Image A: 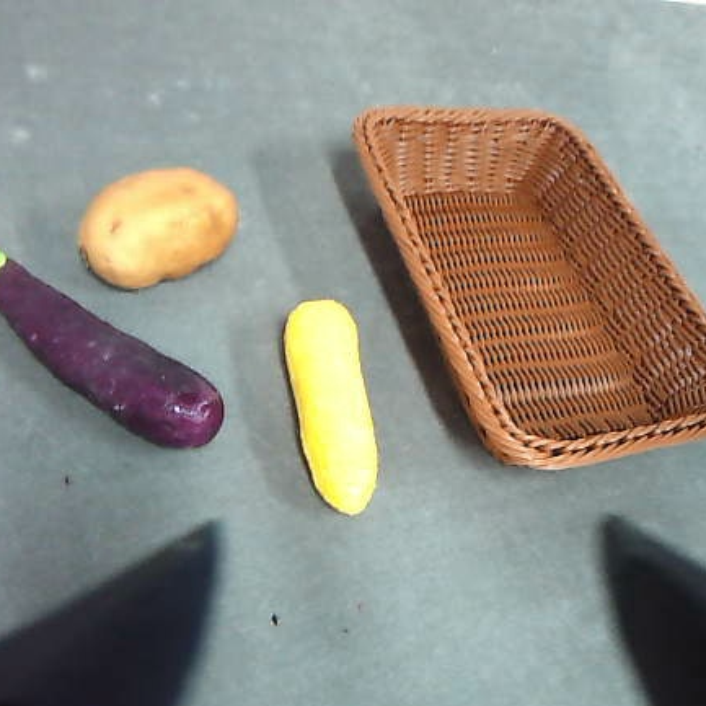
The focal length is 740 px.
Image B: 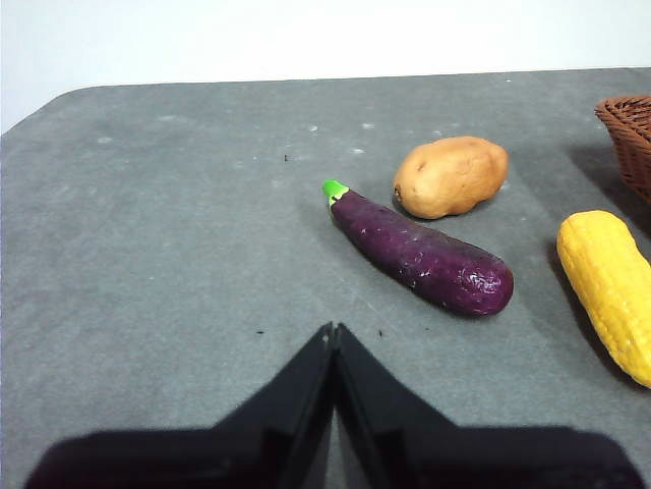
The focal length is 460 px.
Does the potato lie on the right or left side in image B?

right

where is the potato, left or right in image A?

left

